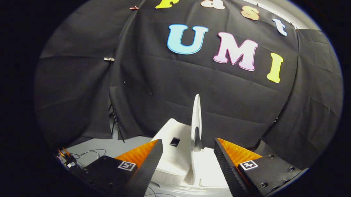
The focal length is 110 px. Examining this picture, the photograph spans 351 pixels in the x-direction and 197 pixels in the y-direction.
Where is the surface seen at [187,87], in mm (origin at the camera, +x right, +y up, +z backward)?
(107, 116, -907)

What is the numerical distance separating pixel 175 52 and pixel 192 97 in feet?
1.598

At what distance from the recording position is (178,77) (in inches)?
35.38

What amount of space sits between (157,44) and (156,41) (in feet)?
0.120

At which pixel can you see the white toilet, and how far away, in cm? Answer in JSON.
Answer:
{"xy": [174, 157], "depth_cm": 36.4}

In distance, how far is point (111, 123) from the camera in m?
1.202

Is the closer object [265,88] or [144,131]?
[265,88]

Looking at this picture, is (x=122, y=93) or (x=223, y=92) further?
(x=122, y=93)

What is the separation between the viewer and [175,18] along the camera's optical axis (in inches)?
27.87

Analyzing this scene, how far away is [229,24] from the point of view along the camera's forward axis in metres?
0.606

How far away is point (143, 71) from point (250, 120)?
1190 millimetres

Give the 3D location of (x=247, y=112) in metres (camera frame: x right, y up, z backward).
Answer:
(0.668, -0.162, -0.820)

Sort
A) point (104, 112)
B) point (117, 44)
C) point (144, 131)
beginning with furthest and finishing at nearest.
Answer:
point (144, 131) > point (104, 112) > point (117, 44)

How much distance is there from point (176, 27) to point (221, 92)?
79.8 centimetres

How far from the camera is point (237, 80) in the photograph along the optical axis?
764mm

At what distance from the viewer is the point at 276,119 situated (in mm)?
730

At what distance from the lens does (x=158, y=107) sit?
3.483 ft

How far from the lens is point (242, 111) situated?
83.2cm
